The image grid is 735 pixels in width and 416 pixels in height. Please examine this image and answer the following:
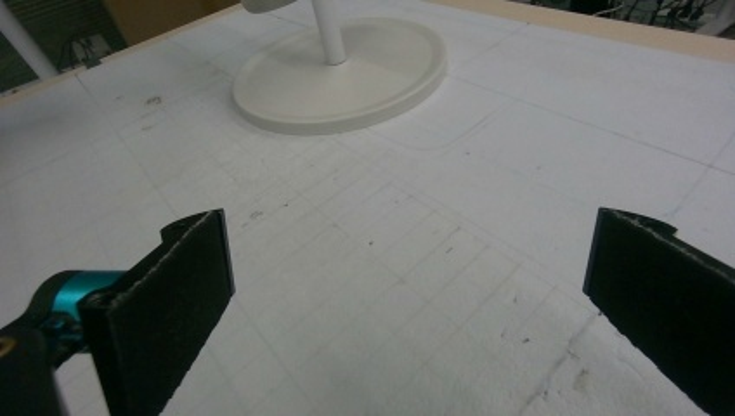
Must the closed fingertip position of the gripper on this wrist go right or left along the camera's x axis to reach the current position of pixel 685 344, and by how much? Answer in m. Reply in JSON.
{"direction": "right", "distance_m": 0.047}

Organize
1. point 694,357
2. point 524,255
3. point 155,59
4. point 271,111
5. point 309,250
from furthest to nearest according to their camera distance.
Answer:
1. point 155,59
2. point 271,111
3. point 309,250
4. point 524,255
5. point 694,357

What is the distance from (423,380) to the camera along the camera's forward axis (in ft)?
0.529

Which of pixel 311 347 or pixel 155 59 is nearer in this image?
pixel 311 347

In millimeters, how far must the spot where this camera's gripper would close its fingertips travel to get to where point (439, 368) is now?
85

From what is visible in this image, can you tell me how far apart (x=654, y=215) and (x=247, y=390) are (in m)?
0.225

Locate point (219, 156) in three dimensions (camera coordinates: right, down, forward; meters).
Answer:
(-0.119, -0.041, 0.302)

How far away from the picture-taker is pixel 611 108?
271mm

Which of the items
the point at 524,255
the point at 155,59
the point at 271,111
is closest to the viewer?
the point at 524,255

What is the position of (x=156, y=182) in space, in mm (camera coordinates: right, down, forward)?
(-163, -19, 291)

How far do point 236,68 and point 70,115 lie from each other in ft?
0.600

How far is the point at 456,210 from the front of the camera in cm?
22.5

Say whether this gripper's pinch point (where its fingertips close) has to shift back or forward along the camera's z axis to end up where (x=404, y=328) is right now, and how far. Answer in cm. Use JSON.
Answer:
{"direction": "forward", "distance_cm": 6.7}

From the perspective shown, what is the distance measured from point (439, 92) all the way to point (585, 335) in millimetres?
222

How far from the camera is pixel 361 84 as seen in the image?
327 millimetres

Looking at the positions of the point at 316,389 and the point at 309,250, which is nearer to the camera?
the point at 316,389

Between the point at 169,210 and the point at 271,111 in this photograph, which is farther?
the point at 271,111

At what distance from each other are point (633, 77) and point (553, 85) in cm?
6.0

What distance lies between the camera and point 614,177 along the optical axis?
0.224 meters

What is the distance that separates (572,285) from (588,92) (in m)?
0.180

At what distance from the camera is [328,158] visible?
0.278 m

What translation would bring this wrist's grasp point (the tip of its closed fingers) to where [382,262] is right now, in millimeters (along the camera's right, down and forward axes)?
(-1, 24, 95)

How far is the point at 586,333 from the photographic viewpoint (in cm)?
16.4

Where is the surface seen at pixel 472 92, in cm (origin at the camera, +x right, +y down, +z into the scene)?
(8.7, -9.5, 31.3)

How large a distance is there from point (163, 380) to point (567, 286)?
17.6cm

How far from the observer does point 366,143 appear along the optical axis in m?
0.285

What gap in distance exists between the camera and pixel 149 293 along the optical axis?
0.209 ft
